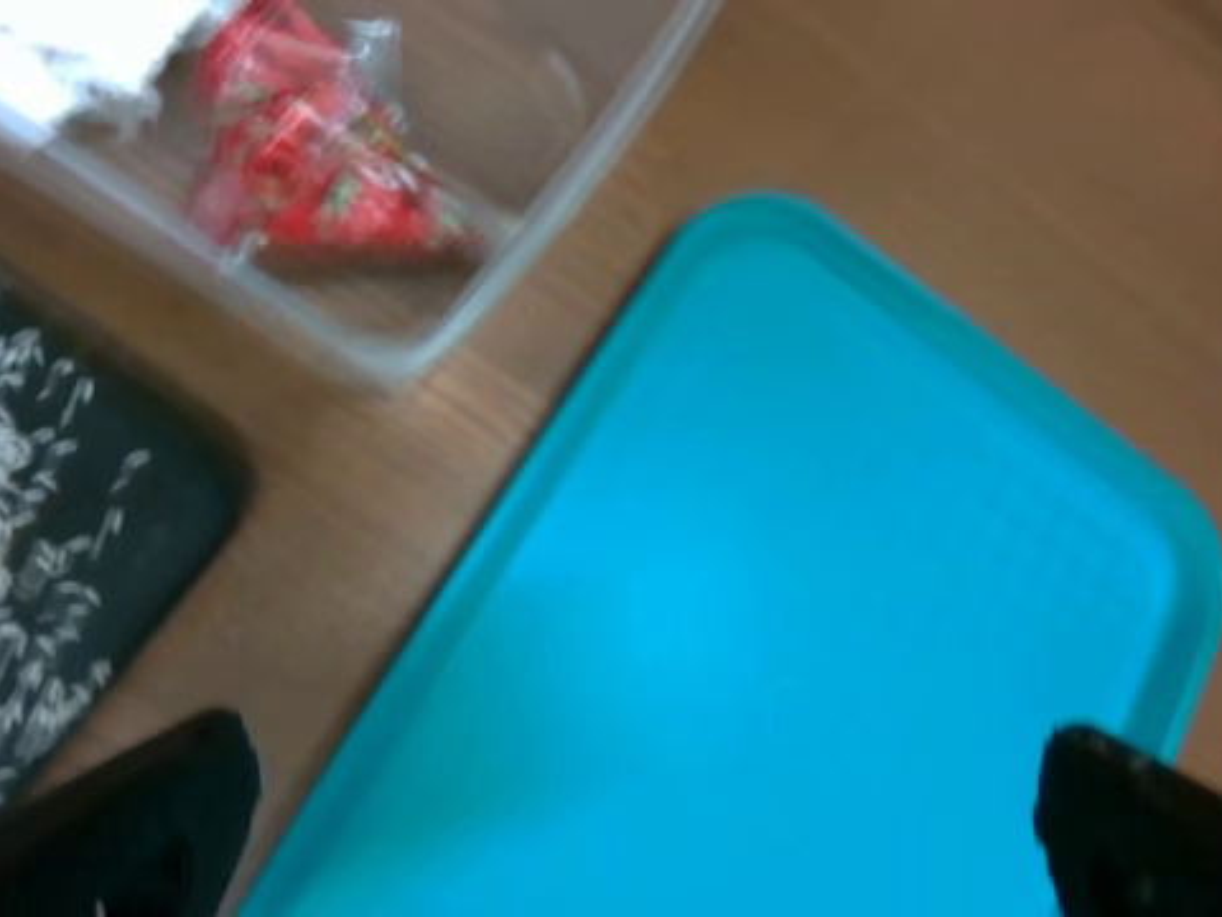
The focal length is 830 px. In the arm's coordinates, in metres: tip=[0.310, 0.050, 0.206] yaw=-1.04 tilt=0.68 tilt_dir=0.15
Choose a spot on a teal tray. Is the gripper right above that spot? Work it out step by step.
Teal tray: at (831, 569)
Where the gripper would land: (472, 650)
Gap right in the image ~ 0.142 m
Gap up in the image ~ 0.031 m
Image right, in the arm's axes = (cos(yaw), sin(yaw)) = (cos(-1.04), sin(-1.04)) = (0.506, -0.862)
Image up, in the arm's axes = (-sin(yaw), cos(yaw)) = (0.862, 0.506)
Move = gap right * image right + gap up * image up = 0.142 * (0.506, -0.862) + 0.031 * (0.862, 0.506) = (0.099, -0.107) m
Target = tip + move = (0.310, 0.050) + (0.099, -0.107) = (0.409, -0.057) m
Length of the move = sqrt(0.099**2 + (-0.107)**2) = 0.146 m
Lined up (within 0.02 m)? 0.146 >= 0.02, so no
